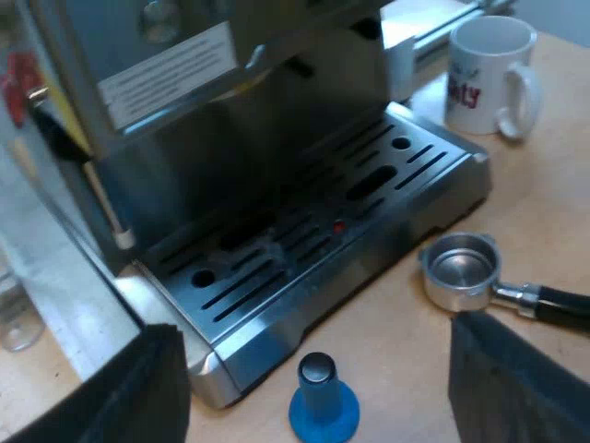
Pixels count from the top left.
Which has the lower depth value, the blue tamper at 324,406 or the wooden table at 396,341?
the blue tamper

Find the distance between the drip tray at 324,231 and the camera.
453 millimetres

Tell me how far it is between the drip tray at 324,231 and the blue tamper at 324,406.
144 millimetres

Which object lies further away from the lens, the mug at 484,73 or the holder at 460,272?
the mug

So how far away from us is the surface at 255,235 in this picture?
458 millimetres

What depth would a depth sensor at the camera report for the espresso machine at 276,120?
481 millimetres

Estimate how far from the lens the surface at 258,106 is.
461 millimetres

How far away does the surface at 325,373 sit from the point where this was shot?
351 millimetres

